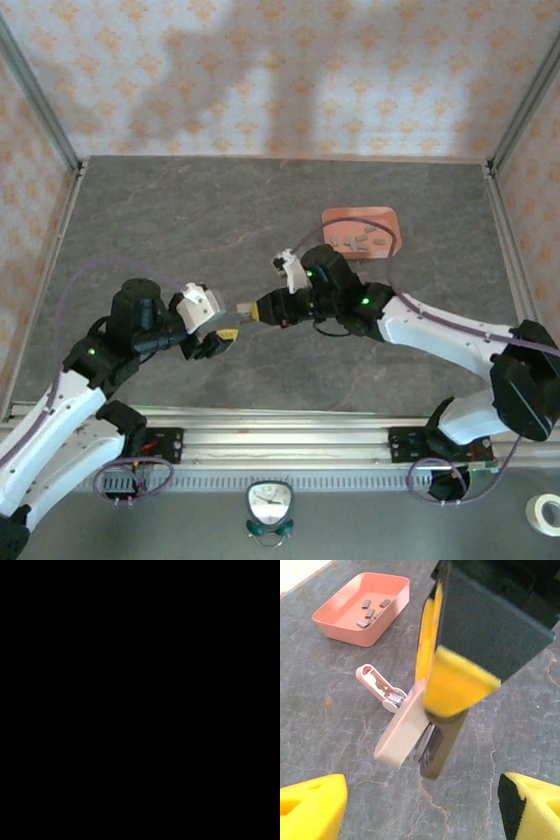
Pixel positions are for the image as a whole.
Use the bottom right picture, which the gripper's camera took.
Seen from the wrist camera, the stapler at 404,729 is offset from the fingertips by 9 millimeters left.
The approach-axis offset between the TCP and the stapler at 404,729 is 42 millimeters.
